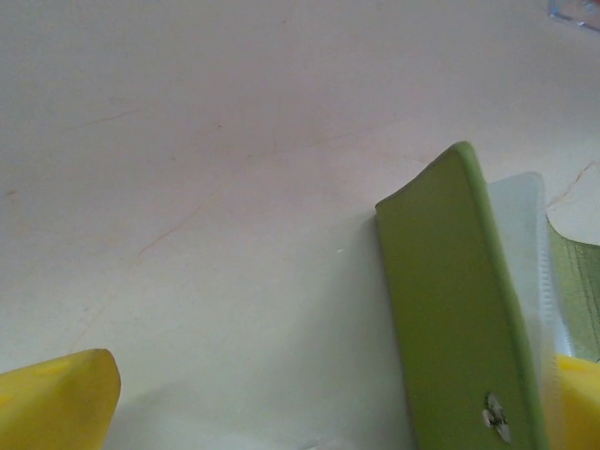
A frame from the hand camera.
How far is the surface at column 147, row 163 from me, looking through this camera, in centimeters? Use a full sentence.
The distance between the lens and the surface at column 147, row 163 is 13.3 cm.
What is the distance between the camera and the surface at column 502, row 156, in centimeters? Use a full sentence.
The depth of the surface at column 502, row 156 is 16.5 cm.
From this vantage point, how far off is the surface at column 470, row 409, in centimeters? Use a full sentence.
In this image, the depth of the surface at column 470, row 409 is roughly 10.0 cm.
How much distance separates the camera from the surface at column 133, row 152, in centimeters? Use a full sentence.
The range from the camera to the surface at column 133, row 152 is 13.3 cm.
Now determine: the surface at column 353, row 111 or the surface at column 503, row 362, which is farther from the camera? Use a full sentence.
Comparing how far the surface at column 353, row 111 and the surface at column 503, row 362 are from the camera, the farther is the surface at column 353, row 111.
